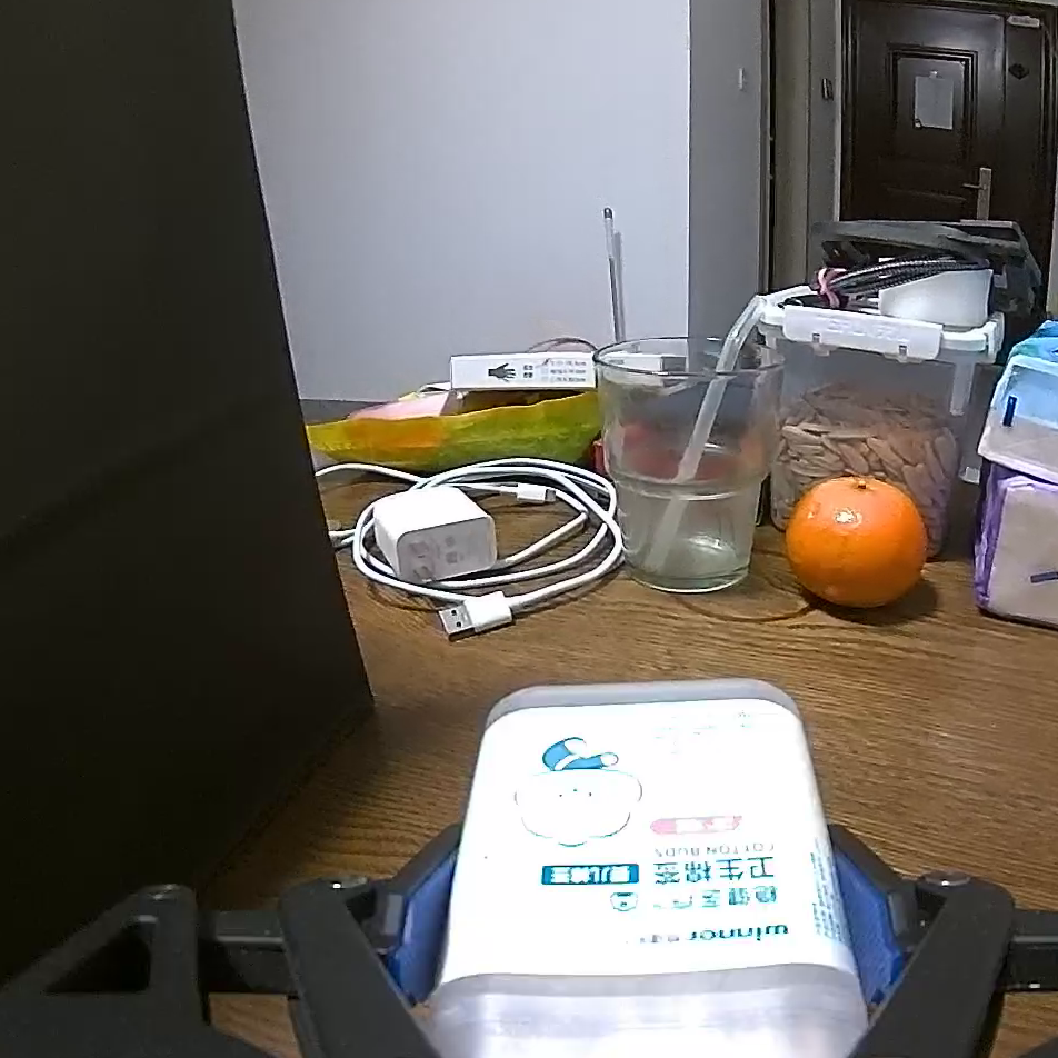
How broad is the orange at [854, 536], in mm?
64 mm.
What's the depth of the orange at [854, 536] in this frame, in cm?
34.8 cm.
